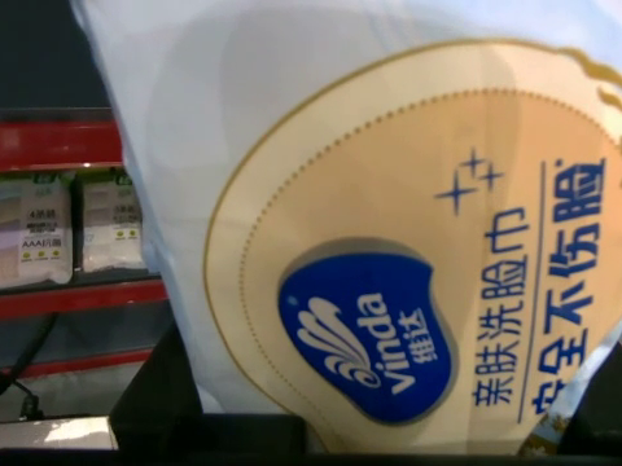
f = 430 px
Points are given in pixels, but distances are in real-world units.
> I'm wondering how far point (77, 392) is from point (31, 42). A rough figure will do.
87 centimeters.
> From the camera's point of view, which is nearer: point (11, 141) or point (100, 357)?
Point (11, 141).
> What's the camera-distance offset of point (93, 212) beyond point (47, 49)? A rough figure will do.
36 centimeters.
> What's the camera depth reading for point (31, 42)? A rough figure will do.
36 centimeters.
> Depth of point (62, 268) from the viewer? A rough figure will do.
67 centimeters.
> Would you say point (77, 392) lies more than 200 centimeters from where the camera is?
No.
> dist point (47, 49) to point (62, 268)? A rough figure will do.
42 centimeters.
